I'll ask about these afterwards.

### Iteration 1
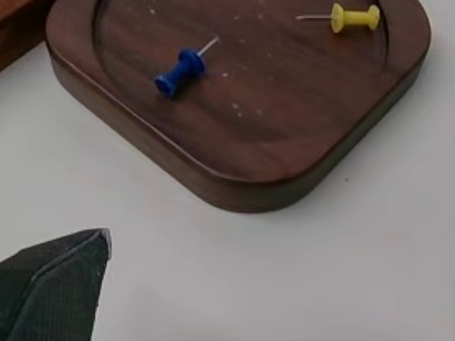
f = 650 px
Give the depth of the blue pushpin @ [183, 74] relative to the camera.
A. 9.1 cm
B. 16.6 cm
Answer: B
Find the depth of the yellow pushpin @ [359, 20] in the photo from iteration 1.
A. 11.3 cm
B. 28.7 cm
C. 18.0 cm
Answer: C
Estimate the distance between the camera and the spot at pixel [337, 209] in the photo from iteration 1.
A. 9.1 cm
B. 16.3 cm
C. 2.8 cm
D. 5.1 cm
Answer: B

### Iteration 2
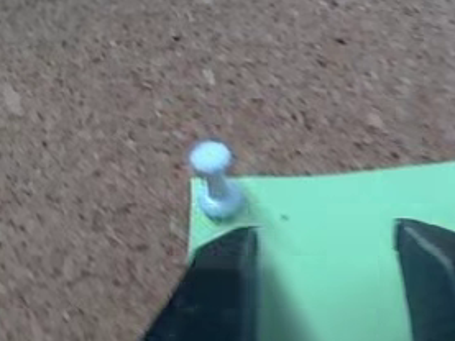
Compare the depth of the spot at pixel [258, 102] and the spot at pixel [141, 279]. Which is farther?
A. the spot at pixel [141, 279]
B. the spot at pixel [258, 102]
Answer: B
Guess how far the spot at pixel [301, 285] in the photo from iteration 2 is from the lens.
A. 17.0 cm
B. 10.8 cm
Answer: B
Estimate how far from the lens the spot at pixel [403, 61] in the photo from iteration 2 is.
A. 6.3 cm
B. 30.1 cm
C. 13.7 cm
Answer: C
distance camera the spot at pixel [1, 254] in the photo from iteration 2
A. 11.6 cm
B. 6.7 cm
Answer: A
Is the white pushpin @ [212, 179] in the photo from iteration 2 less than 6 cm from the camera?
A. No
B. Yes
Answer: A
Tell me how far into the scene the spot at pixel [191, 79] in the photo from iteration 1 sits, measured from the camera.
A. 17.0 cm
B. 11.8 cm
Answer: A
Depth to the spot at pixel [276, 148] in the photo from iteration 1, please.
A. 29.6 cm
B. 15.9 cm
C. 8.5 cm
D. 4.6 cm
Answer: B
